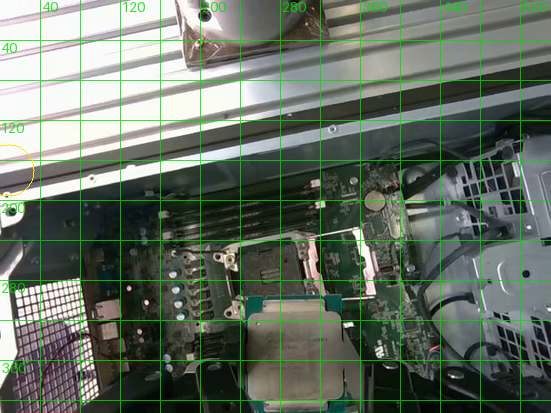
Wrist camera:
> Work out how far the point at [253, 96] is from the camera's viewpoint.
37.2 centimetres
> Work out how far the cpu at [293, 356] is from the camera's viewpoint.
15.4 centimetres
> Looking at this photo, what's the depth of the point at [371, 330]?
32.7 centimetres
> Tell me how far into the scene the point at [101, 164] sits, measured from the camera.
19.2 centimetres
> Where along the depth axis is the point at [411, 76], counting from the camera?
36.4 centimetres
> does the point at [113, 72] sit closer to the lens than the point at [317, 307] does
no
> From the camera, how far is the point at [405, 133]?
26.0 centimetres
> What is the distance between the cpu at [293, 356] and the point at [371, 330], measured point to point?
20.0 centimetres
